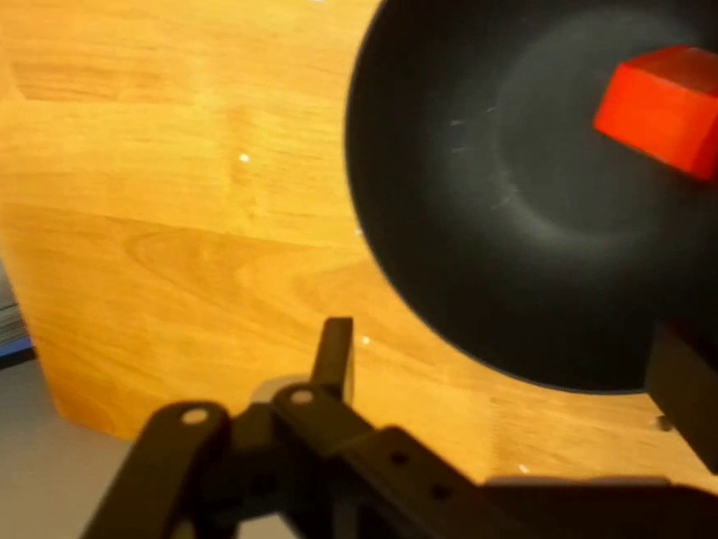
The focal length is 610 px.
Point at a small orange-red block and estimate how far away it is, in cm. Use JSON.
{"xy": [686, 97], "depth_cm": 19.9}
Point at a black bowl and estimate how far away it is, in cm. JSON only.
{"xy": [546, 240], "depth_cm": 27.4}
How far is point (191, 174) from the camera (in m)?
0.370
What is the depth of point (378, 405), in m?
0.383
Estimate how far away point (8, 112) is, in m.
0.425
